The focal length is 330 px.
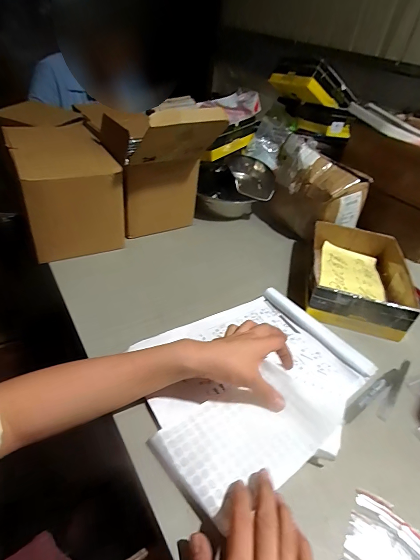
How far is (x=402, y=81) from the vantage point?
0.891 metres

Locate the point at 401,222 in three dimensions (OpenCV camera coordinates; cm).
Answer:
(44.9, -13.5, 77.4)

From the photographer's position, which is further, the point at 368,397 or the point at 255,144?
the point at 255,144

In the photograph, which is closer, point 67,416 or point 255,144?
point 67,416

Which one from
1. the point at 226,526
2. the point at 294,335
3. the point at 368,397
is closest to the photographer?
the point at 226,526

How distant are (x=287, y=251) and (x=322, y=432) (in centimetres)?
43.3

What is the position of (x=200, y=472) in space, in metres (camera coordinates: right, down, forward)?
(-0.011, 0.207, 0.355)

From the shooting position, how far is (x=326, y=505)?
36.5cm

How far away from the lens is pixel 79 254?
2.070ft

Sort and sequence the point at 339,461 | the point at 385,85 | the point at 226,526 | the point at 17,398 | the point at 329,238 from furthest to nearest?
the point at 385,85
the point at 329,238
the point at 339,461
the point at 17,398
the point at 226,526

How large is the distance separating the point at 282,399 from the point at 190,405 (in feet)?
0.384

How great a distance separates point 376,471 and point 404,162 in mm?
627

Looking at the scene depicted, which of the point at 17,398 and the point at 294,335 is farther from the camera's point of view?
the point at 294,335

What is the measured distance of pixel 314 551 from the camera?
0.331 m

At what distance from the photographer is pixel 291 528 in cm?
30.9

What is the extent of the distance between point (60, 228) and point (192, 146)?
0.281 meters

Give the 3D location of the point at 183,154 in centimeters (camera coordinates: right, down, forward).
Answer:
(-5.1, -24.0, 63.4)

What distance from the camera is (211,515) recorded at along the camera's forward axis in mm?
323

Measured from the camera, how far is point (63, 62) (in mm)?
958

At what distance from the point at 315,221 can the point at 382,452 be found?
46.0 cm

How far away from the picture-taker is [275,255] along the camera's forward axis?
2.341 feet

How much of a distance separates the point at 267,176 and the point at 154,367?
0.639 m

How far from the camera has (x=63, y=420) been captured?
364 millimetres
